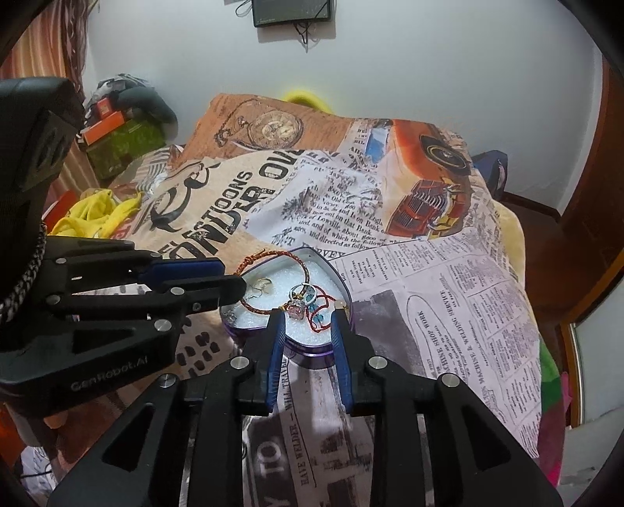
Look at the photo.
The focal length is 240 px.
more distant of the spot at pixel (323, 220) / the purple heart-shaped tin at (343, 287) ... the spot at pixel (323, 220)
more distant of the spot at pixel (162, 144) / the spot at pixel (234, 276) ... the spot at pixel (162, 144)
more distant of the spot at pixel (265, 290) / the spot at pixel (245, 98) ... the spot at pixel (245, 98)
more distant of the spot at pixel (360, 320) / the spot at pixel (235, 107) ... the spot at pixel (235, 107)
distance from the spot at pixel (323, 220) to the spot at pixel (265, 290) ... 11 centimeters
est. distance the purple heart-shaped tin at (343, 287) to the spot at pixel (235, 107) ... 59 centimeters
